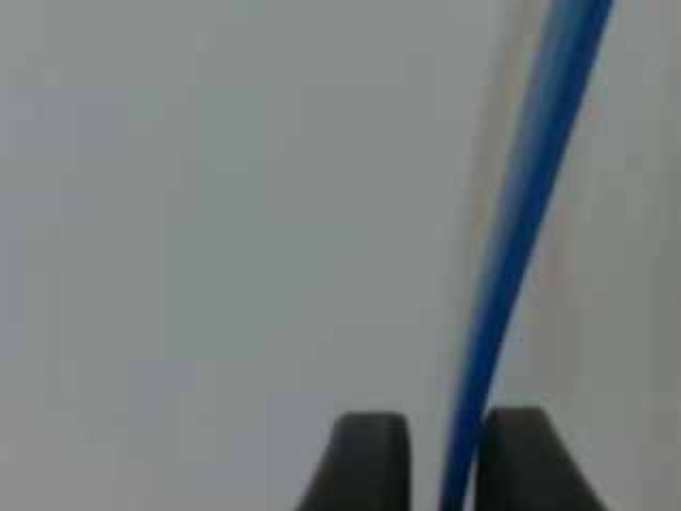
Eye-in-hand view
The range from the camera to the point at <97, 78> is 38.1 cm.
The z-distance from the camera to the point at <470, 41> is 36.2 cm.
The estimated depth of the point at <500, 460> from the camera is 10.9 cm.
The segment joining the point at <427, 281> and the point at <500, 460> has a length of 25.6 cm.
The range from the camera to the point at <123, 101> is 38.0 cm.
